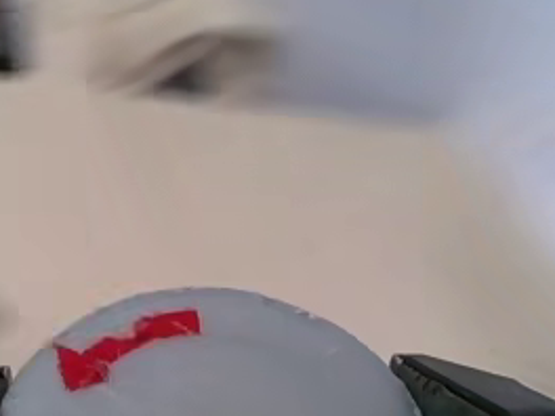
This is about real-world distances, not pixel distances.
Input: Pixel (354, 387) and pixel (301, 341): distance?
Output: 0.8 cm
Input: How far from pixel (324, 356) is pixel (310, 372)?
Output: 0.3 cm
Input: Guess how far pixel (324, 356) is from the lens.
Output: 9.4 cm
Input: What is the depth value of pixel (354, 387)?
Output: 9.1 cm
Input: Is pixel (310, 372) less than 16 cm away from where the picture was taken? (Y/N)
Output: Y
